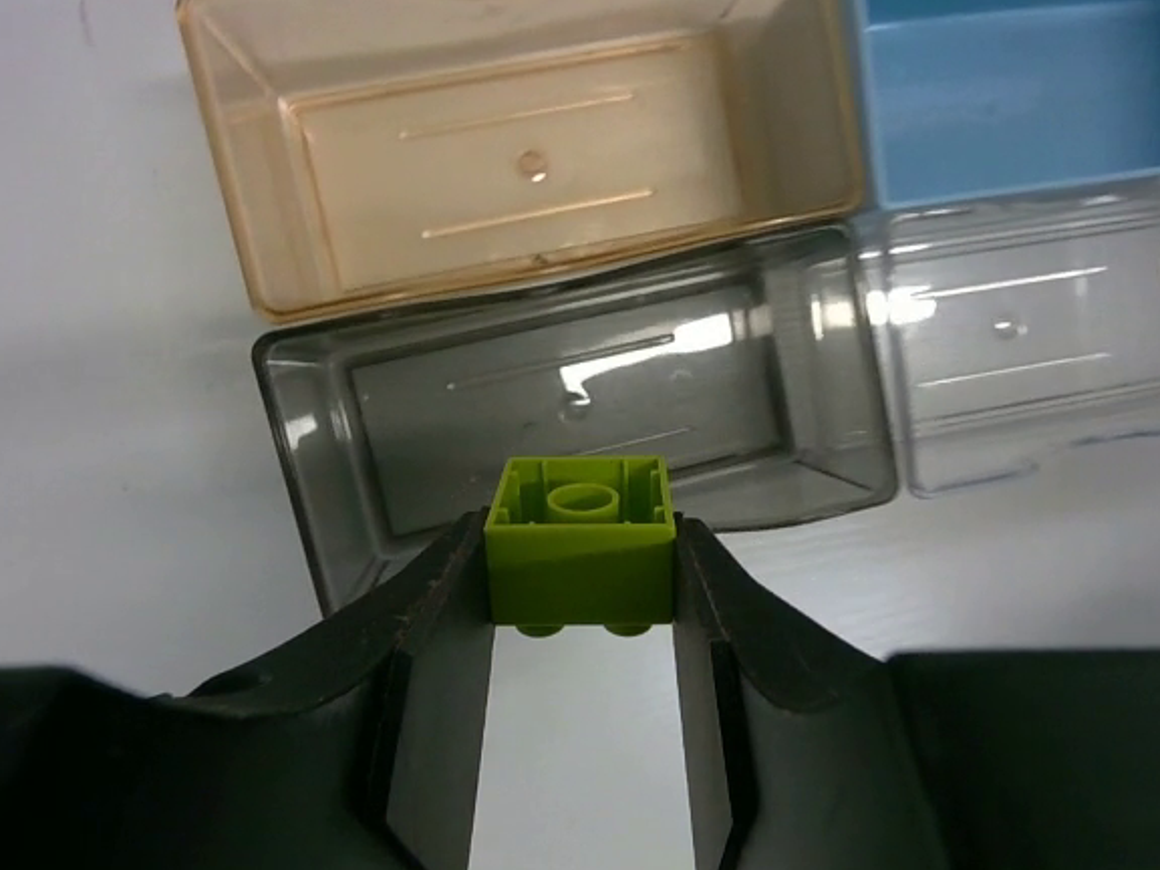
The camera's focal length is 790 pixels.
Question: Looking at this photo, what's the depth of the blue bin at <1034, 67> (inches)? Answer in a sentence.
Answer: From where the picture was taken, the blue bin at <1034, 67> is about 11 in away.

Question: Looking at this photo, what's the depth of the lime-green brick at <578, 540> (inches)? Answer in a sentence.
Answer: From where the picture was taken, the lime-green brick at <578, 540> is about 5 in away.

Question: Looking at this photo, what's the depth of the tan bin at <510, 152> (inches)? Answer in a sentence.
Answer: From where the picture was taken, the tan bin at <510, 152> is about 10 in away.

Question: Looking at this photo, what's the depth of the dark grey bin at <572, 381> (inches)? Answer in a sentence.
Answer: From where the picture was taken, the dark grey bin at <572, 381> is about 11 in away.

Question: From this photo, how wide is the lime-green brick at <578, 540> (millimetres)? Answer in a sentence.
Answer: The lime-green brick at <578, 540> has a width of 31 mm.

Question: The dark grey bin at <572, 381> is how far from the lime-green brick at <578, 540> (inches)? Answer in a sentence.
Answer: Between the lime-green brick at <578, 540> and the dark grey bin at <572, 381>, the distance is 6 in.

